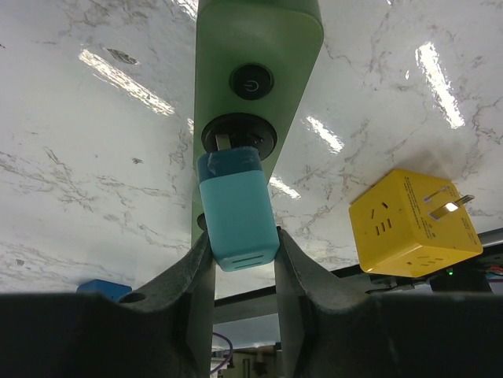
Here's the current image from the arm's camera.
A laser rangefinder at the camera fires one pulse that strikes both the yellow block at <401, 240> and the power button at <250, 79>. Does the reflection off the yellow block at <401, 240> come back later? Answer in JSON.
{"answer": "yes"}

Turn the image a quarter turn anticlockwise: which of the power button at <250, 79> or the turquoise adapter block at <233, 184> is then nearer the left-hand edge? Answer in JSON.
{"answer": "the power button"}

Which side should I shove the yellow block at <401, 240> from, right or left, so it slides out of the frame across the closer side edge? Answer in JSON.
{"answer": "left"}

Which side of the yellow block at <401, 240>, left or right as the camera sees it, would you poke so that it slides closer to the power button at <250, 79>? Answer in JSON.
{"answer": "right"}

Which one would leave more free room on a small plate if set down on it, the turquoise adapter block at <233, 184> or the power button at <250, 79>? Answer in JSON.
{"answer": "the power button"}

